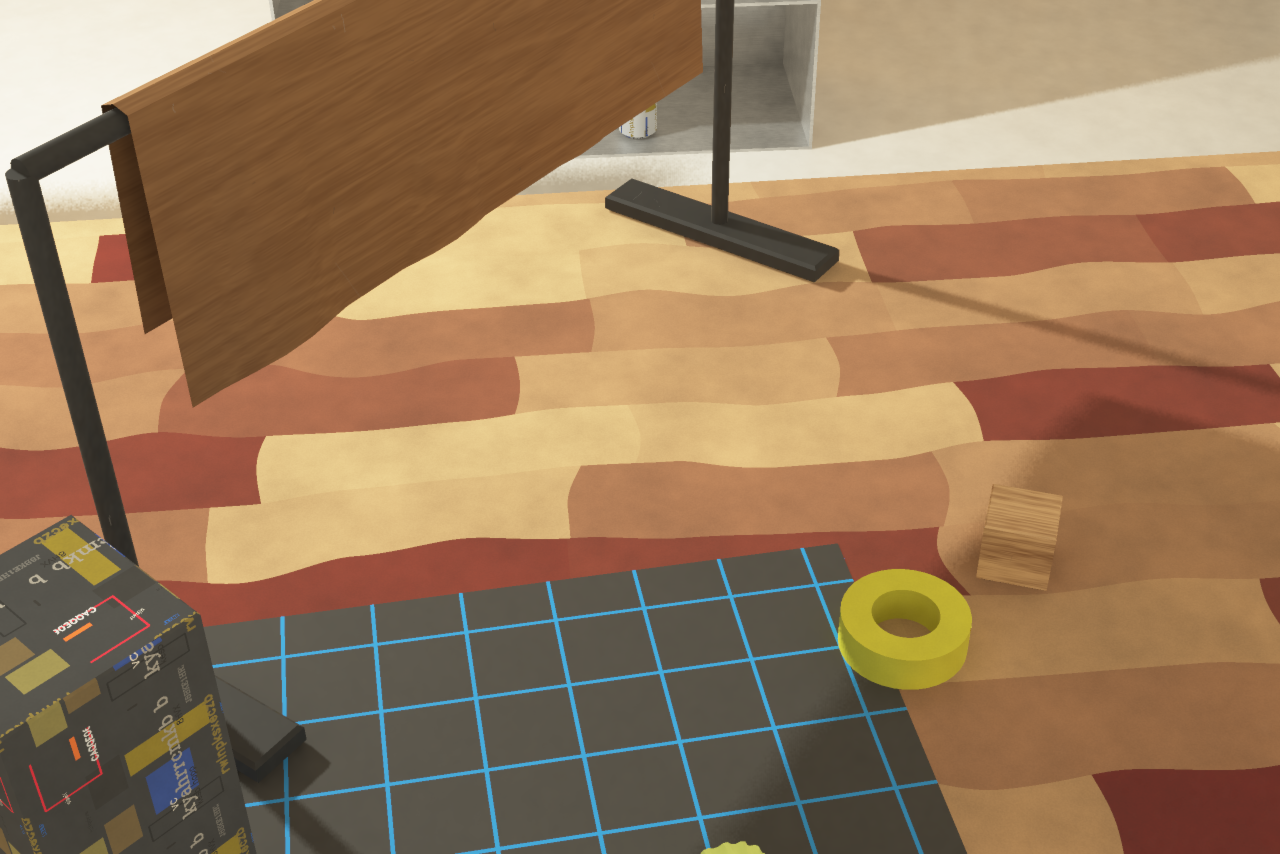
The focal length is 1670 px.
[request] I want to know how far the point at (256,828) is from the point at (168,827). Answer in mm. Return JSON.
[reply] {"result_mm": 174}
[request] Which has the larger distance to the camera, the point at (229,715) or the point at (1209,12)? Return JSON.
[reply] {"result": "point at (1209,12)"}
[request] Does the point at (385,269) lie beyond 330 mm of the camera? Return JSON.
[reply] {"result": true}
